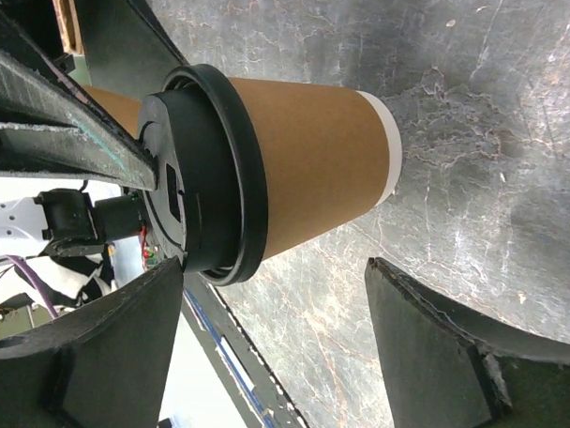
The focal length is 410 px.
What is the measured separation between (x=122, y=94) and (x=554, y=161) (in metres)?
0.205

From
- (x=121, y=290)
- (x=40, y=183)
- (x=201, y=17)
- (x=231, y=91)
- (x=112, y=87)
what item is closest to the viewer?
(x=121, y=290)

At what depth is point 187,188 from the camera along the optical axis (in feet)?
0.429

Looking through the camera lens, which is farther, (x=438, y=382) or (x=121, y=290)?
(x=121, y=290)

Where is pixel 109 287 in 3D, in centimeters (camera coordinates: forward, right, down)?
(101.5, -44.6, 18.7)

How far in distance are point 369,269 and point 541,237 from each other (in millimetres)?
64

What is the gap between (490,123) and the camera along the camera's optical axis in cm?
15.3

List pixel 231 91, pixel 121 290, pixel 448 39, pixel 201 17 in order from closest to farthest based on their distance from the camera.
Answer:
1. pixel 121 290
2. pixel 231 91
3. pixel 448 39
4. pixel 201 17

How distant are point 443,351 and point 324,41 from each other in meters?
0.182

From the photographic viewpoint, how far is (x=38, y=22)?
187 millimetres

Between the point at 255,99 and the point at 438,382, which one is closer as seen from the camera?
the point at 438,382

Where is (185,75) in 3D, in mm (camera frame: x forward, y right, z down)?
(148, -36, -50)

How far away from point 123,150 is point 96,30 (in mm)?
84

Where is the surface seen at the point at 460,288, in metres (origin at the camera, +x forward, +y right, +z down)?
(0.179, 0.077, 0.033)

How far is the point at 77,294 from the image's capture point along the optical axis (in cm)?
95.7

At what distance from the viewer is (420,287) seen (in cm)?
11.0

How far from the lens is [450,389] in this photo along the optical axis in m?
0.076

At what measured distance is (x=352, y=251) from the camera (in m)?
0.235

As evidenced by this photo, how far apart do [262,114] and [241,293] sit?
0.871ft

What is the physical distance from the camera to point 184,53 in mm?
372

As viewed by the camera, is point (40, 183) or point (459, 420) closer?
point (459, 420)

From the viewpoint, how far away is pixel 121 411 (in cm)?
8.6

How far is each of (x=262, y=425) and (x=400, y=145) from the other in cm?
32.6
